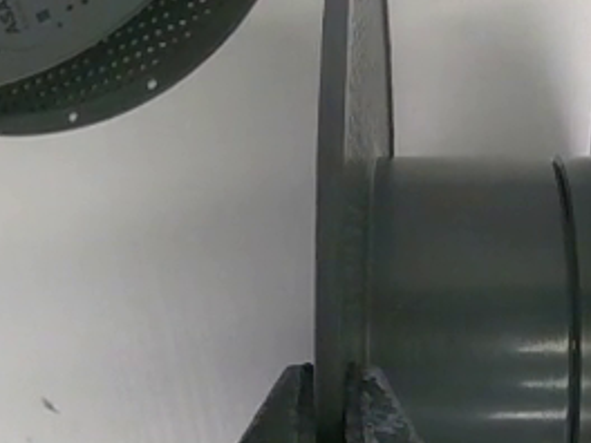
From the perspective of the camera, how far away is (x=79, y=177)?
0.34m

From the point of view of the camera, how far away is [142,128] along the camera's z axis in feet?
1.11

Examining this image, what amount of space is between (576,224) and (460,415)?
4.1cm

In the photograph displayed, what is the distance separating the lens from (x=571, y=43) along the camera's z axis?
0.32 meters

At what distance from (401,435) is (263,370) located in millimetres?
217

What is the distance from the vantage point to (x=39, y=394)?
0.33 metres

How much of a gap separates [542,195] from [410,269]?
3.0 centimetres

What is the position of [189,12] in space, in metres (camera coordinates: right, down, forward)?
(-0.035, -0.069, 0.329)

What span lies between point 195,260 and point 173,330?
2.5cm

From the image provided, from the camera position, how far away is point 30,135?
0.34m

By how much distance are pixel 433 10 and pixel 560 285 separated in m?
0.17

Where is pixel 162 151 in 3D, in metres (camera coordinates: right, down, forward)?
(-0.045, -0.024, 0.336)

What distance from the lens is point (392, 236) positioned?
0.585 feet

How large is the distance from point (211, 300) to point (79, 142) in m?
0.07

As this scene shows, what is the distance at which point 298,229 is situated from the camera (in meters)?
0.33

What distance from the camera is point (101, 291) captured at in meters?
0.33

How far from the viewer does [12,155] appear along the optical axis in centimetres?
34.5

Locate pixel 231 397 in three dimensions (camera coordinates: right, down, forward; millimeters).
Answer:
(-21, 59, 323)
